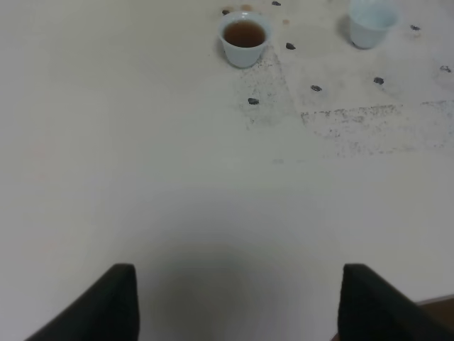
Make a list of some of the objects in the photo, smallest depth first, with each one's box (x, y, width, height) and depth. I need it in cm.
- white cup: [218, 11, 54, 57], 44.4 cm
- white cup: [349, 0, 49, 49], 47.9 cm

